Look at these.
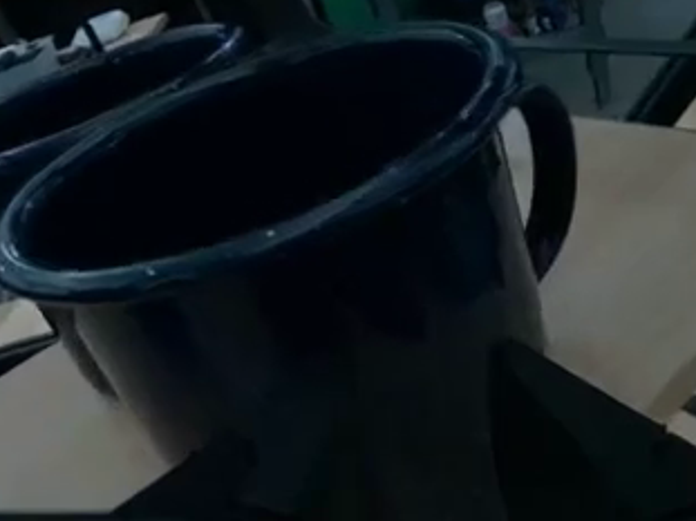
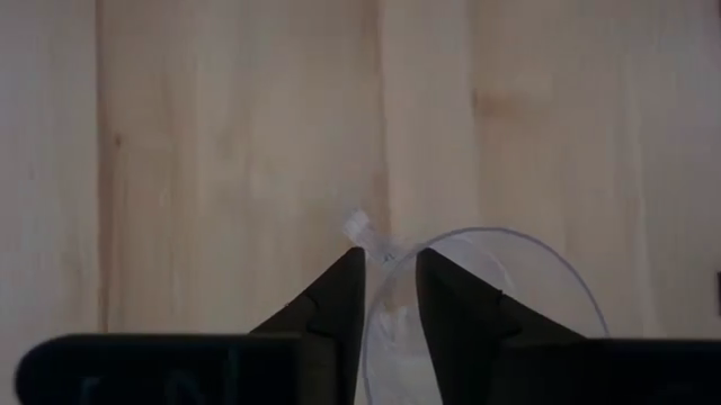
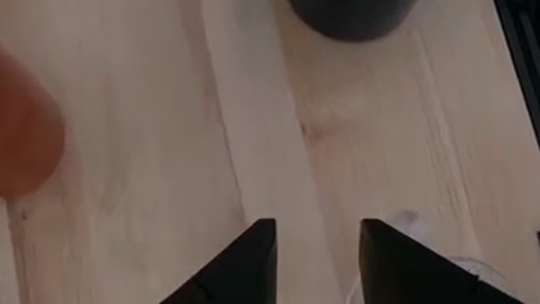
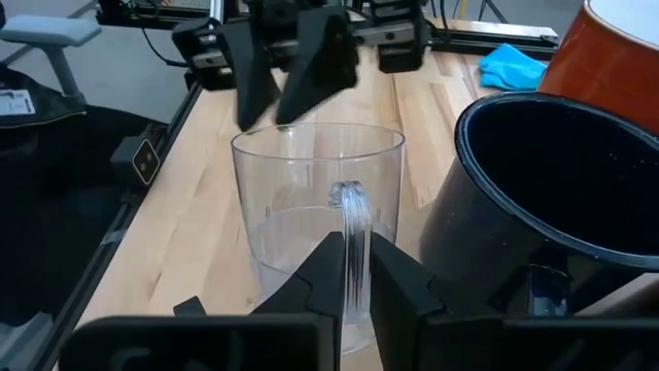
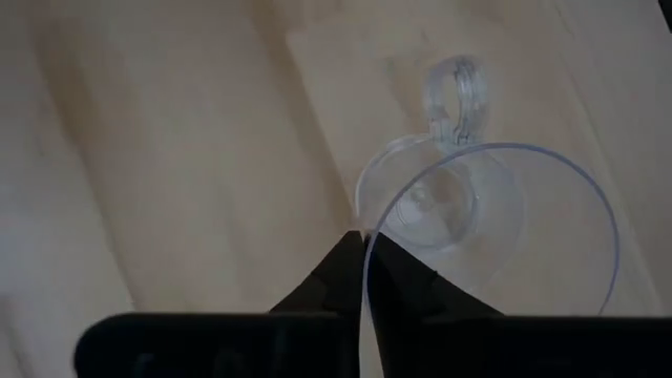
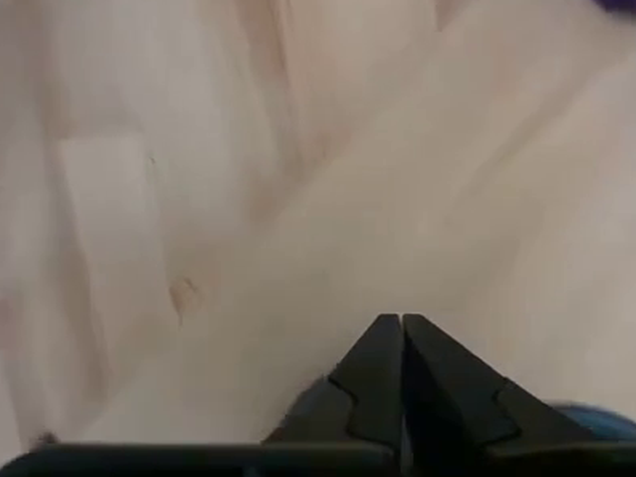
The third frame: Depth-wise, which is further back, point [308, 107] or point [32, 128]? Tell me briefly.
Point [308, 107] sits farther back.
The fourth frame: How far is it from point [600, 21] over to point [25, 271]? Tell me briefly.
777 millimeters or so.
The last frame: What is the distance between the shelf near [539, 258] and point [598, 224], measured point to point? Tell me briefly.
Roughly 32 millimeters in a straight line.
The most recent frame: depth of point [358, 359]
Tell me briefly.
82 millimeters, roughly.
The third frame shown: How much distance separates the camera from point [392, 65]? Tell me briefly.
318 millimeters from the camera.
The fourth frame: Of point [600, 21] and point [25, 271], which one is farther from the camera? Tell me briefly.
The more distant is point [25, 271].
